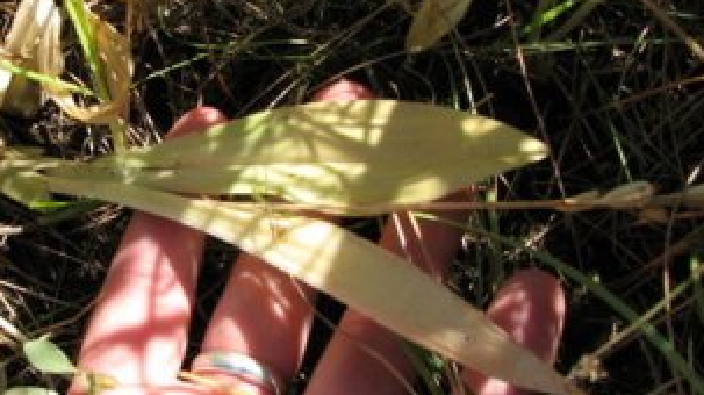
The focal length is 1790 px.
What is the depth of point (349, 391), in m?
0.432
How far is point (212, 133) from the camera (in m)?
0.447
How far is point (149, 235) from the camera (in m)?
0.442
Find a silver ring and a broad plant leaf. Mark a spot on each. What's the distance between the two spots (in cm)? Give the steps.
Silver ring: pixel (238, 370), depth ~ 43.6 cm
Broad plant leaf: pixel (333, 275), depth ~ 42.4 cm
Offset across the image ~ 3.3 cm
Depth offset = 43.6 - 42.4 = 1.2 cm
Distance = sqrt(offset across the image**2 + depth offset**2) = sqrt(3.3**2 + 1.2**2) = 3.5 cm
